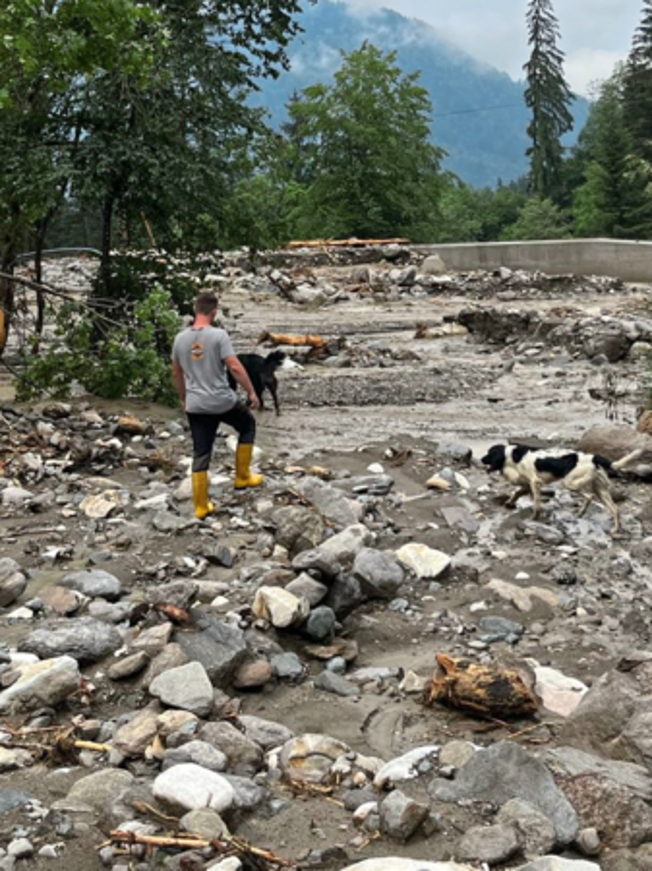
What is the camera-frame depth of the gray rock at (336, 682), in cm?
498.4
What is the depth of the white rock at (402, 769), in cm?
399.4
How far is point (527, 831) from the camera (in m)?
3.527
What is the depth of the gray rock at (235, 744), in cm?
407.4
